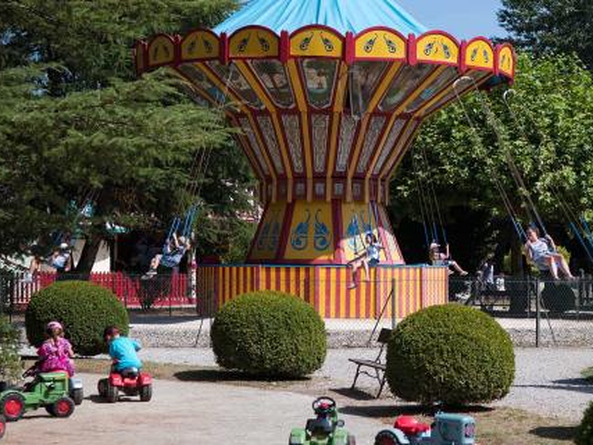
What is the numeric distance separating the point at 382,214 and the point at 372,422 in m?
17.8

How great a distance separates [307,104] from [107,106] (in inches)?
606

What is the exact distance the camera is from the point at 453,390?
1613cm

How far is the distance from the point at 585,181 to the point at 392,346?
25015 millimetres

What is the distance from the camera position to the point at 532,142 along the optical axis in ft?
138

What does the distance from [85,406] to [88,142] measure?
355 cm

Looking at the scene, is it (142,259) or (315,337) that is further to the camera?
(142,259)

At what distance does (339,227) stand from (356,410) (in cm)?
1537

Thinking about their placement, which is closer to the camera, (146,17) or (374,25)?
(146,17)

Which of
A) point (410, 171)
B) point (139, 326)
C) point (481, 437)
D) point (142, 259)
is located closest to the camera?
point (481, 437)

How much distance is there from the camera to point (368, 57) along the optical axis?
29.7 meters

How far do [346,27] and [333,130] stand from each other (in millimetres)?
2396

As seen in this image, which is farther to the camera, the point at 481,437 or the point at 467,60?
the point at 467,60

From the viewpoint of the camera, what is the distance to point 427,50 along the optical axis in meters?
30.2

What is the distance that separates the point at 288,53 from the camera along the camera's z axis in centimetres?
2968

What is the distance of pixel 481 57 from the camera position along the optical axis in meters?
31.4

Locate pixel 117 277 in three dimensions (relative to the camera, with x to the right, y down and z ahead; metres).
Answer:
(-4.92, 1.51, 37.85)

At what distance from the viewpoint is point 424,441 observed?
12.2m

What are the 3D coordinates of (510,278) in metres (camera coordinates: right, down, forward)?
(5.03, 1.32, 32.25)

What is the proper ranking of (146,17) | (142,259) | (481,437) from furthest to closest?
(142,259), (146,17), (481,437)

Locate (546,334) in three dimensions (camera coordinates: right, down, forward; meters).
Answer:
(5.28, 2.36, 28.97)

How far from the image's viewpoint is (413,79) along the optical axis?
31.5 meters

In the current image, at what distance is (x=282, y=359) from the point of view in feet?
67.5
